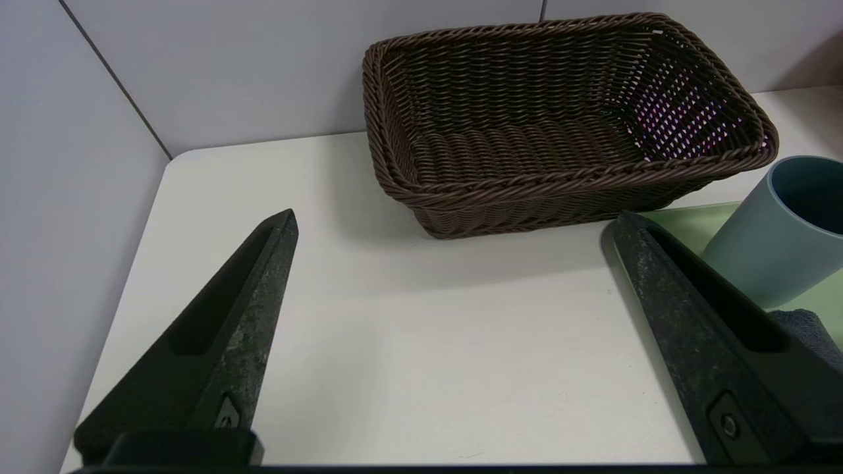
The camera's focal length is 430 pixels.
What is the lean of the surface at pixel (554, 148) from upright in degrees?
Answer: Approximately 89 deg
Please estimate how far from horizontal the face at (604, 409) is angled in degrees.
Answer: Approximately 0 deg
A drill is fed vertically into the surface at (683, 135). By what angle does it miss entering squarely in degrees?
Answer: Approximately 75 deg
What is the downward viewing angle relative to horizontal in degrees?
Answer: Approximately 54 deg
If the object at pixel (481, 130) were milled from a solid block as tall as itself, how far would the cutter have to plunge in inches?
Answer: Approximately 4 in
